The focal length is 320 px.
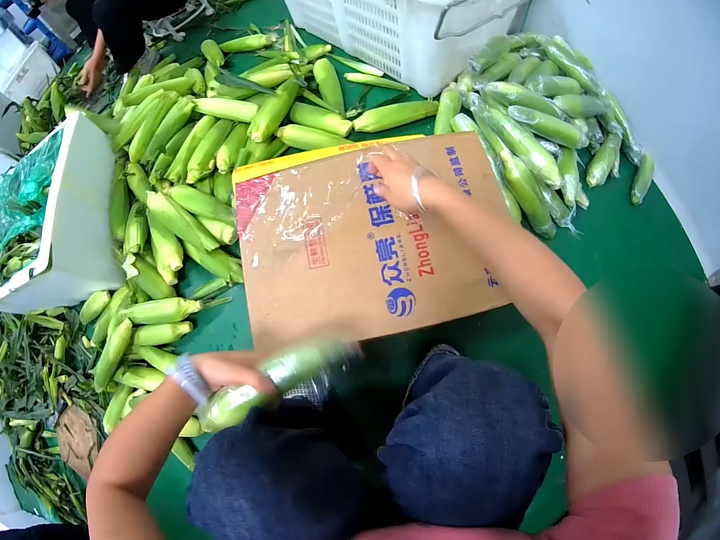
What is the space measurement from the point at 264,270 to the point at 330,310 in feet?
0.386

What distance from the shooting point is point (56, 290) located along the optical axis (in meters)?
0.591

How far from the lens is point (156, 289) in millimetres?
645

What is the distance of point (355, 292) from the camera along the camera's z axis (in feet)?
1.462

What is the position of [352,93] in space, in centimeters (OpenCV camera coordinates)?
(-1.3, -47.7, 75.7)

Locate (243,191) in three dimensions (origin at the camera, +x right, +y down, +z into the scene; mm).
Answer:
(-194, -132, 488)

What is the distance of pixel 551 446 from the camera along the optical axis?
165mm

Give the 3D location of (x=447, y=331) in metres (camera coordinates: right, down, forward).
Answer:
(0.184, 0.127, 0.631)

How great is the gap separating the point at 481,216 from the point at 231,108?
2.254 ft

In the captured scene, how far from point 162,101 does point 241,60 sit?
0.330 metres

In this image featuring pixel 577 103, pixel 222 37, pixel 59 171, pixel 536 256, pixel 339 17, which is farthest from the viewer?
pixel 222 37

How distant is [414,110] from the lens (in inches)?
27.01

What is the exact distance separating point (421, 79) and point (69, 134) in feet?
2.997

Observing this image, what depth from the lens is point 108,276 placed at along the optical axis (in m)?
0.621

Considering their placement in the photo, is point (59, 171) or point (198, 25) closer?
point (59, 171)

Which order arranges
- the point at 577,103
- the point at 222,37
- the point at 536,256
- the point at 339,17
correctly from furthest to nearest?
the point at 222,37 > the point at 339,17 > the point at 577,103 > the point at 536,256

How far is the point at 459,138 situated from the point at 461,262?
0.218 meters

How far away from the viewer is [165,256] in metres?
0.608

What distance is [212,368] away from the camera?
0.323 m

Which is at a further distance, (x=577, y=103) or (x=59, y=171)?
(x=577, y=103)

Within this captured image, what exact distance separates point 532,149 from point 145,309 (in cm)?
90.1

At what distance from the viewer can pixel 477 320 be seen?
62.9 cm
